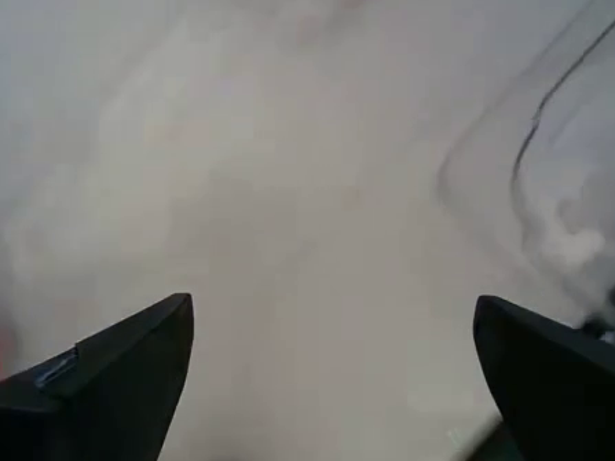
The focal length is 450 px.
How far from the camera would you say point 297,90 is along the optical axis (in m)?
0.327

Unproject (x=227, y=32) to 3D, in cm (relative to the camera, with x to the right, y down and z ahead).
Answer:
(-5.7, -14.0, 31.3)

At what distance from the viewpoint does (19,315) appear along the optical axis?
304mm

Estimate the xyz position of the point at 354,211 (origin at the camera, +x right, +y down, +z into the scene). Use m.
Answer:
(0.035, -0.015, 0.344)

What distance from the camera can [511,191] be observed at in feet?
1.208

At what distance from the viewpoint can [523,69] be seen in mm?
360

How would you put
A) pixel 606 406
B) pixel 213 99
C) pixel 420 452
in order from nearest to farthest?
pixel 606 406, pixel 213 99, pixel 420 452

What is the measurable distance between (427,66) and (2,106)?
30.5 cm

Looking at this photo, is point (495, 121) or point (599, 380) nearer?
point (599, 380)

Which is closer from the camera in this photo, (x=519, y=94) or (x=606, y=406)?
(x=606, y=406)

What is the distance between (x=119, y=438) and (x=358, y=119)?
301mm

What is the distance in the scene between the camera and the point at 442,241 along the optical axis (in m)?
0.361

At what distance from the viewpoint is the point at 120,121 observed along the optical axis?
1.000ft

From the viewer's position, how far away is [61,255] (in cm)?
30.6

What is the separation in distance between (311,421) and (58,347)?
0.202 m

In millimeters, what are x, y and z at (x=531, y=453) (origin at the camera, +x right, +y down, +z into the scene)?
(42, 42, 85)

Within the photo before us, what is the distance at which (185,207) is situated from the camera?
319 millimetres

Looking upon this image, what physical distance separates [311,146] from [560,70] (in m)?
0.211

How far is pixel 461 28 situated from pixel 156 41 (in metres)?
0.227

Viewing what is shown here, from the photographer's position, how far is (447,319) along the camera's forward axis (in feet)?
1.209

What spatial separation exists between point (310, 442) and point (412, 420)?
0.286ft

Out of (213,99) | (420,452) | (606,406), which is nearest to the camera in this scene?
(606,406)
